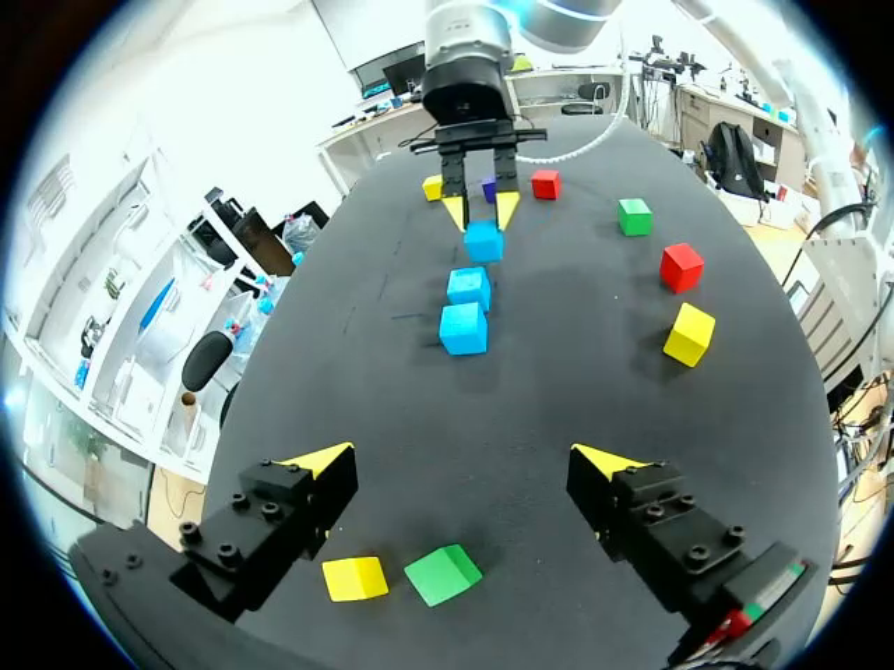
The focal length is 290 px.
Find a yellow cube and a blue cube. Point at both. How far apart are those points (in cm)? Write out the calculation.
Yellow cube: pixel (693, 327), depth ≈ 15.9 cm
Blue cube: pixel (464, 321), depth ≈ 22.4 cm
Offset across the image ≈ 16.1 cm
Depth offset = 22.4 - 15.9 = 6.5 cm
Total distance = sqrt(offset across the image^2 + depth offset^2) = sqrt(16.1^2 + 6.5^2) = 17.4 cm
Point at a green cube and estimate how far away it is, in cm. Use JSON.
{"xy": [634, 215], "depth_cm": 24.2}
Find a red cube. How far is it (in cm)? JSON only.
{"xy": [680, 264], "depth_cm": 19.0}
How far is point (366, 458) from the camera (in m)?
0.213
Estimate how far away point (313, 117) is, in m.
1.994
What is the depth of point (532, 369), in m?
0.216
